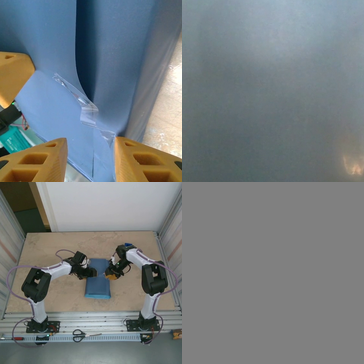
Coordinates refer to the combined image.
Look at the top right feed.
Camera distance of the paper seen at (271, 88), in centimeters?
6.3
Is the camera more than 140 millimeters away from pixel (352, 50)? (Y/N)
N
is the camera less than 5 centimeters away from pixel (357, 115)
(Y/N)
N
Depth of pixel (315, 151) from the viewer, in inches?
2.8
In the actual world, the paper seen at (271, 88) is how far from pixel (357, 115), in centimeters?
3.0
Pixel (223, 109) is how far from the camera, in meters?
0.061
